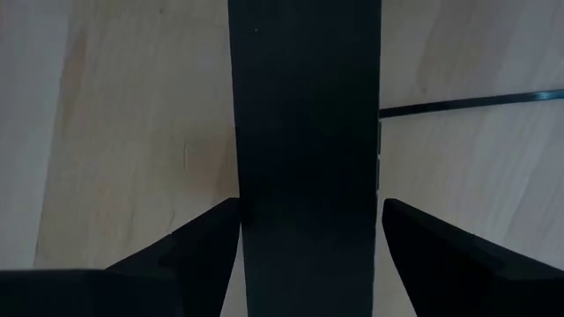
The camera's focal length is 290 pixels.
lateral gap from the fingertips to the ziptie at (466, 100) (centimeters; positive means right): 8.8
in-plane offset from the gripper axis to the strip at (303, 132) (centimeters; positive means right and up): (-0.4, 3.0)
the ziptie at (466, 100) vertical alignment error from the tool axis, hand camera (centimeters; use signs: + is up): 3.2
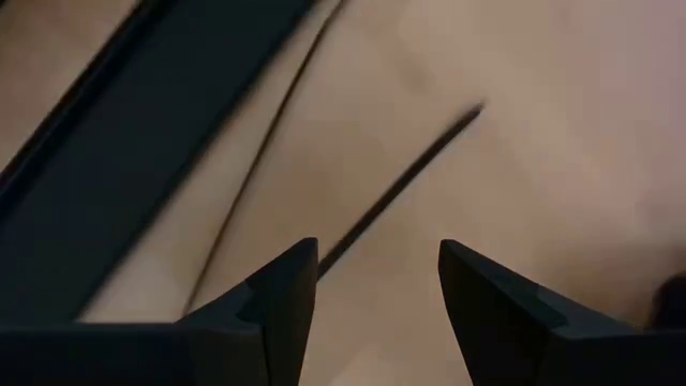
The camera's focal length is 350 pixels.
lateral gap from the fingertips to the zipties at (399, 190) (centimeters; count right as positive): 1.4
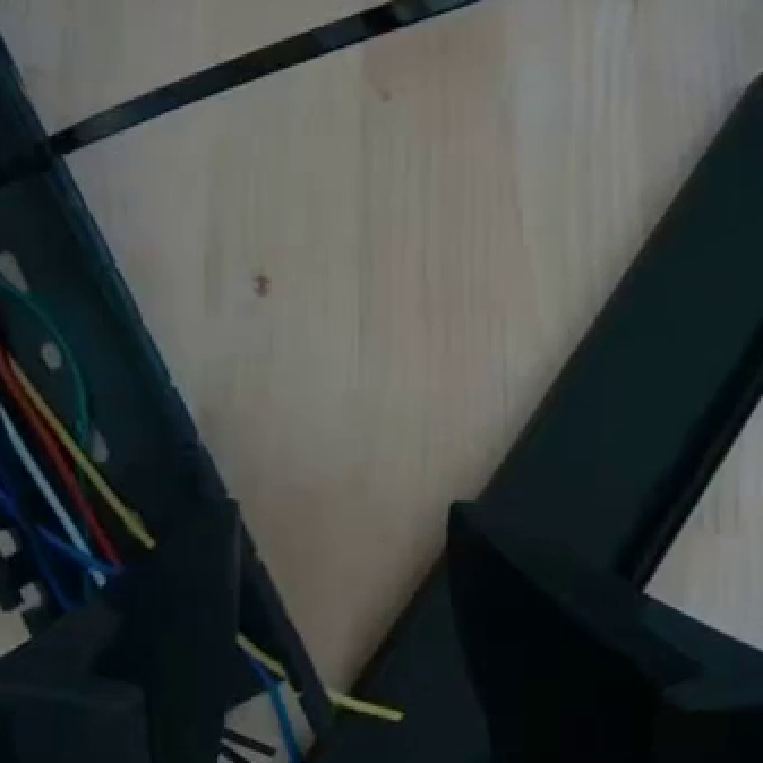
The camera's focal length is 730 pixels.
lateral gap from the fingertips to the ziptie at (250, 73) (centimeters; count right as positive): -1.8
